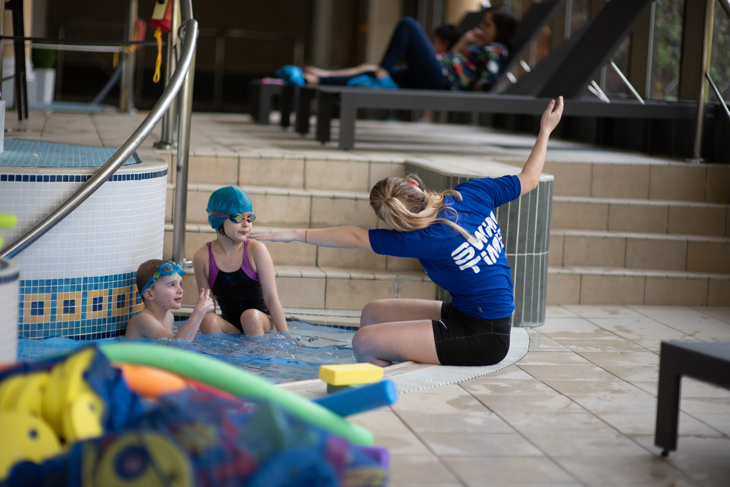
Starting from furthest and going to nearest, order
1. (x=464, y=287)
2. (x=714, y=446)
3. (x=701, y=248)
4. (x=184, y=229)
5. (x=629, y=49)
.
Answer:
(x=629, y=49), (x=701, y=248), (x=184, y=229), (x=464, y=287), (x=714, y=446)

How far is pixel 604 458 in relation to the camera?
4.70m

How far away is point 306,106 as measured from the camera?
44.4 ft

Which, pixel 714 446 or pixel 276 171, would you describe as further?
pixel 276 171

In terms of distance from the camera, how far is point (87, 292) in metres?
7.07

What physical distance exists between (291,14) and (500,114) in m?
9.38

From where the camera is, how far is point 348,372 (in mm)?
5367

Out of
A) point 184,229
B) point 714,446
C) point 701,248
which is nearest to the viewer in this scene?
point 714,446

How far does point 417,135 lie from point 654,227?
19.8 ft

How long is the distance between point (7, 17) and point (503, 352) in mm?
14394

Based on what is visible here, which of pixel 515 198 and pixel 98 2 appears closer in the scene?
pixel 515 198

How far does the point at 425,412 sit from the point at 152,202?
2.64 m

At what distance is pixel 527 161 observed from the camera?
23.8 ft

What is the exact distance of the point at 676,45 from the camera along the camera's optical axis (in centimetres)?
1315

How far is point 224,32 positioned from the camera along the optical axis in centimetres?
2628

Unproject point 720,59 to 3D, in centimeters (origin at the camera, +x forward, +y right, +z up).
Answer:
(1195, 274, 142)

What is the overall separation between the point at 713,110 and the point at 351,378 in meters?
6.88

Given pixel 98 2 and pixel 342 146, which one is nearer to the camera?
pixel 342 146

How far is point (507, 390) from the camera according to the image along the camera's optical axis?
5.94 metres

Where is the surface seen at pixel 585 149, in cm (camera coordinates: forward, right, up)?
(1325, 188, 80)

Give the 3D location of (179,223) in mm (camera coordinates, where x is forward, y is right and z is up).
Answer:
(8102, -969, 107)

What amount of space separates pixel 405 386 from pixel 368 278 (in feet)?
8.89

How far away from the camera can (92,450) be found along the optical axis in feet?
10.5
